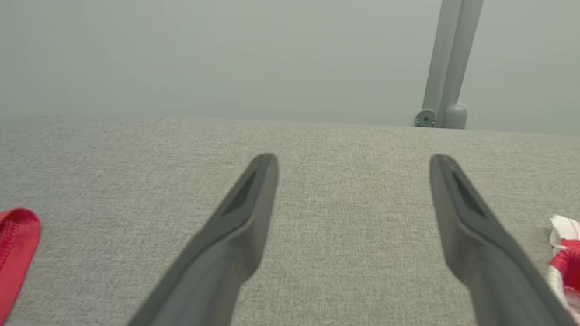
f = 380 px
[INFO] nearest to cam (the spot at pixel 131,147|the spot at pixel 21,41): spot at pixel 131,147
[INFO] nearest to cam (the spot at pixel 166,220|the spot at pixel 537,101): spot at pixel 166,220
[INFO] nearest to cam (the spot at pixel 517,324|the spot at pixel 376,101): spot at pixel 517,324
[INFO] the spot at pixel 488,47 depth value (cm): 58.5
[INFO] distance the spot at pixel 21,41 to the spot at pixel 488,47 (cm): 76.6
